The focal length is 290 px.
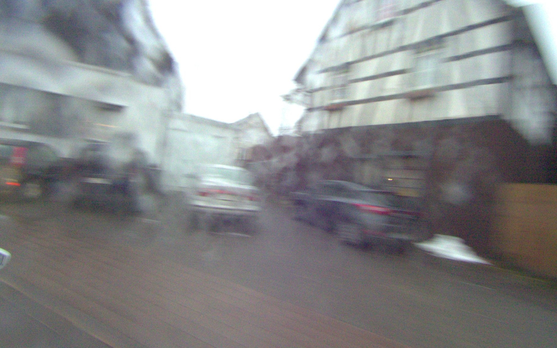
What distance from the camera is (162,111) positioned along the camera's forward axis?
1151 cm

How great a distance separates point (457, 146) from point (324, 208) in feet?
12.4

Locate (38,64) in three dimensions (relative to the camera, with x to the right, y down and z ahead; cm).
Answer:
(-865, -405, 1028)

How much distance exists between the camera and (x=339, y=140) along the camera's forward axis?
10.5 m

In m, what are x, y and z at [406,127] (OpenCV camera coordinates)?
(3.81, -1.57, 8.62)

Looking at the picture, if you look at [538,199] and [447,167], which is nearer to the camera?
[538,199]

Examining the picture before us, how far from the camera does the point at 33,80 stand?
33.5ft

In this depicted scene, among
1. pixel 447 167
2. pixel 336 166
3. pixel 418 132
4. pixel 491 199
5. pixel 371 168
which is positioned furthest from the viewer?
pixel 336 166

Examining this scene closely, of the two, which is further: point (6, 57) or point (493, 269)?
point (6, 57)

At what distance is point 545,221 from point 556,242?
16.6 inches

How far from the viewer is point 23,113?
1044 centimetres

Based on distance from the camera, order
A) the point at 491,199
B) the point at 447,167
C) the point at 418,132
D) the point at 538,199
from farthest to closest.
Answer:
the point at 418,132, the point at 447,167, the point at 491,199, the point at 538,199

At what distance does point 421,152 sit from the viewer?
8290 mm

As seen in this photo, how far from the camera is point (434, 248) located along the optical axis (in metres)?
7.31

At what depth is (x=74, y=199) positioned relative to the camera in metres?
6.50

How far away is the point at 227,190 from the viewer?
6.52m

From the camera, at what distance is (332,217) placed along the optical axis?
7350 mm

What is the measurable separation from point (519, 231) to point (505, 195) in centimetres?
82

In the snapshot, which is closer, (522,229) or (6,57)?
(522,229)

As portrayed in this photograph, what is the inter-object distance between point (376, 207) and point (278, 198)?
702 cm

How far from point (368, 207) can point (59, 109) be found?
11048mm

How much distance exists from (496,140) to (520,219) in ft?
6.09

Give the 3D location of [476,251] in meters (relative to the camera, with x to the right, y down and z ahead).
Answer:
(4.79, 1.63, 6.97)
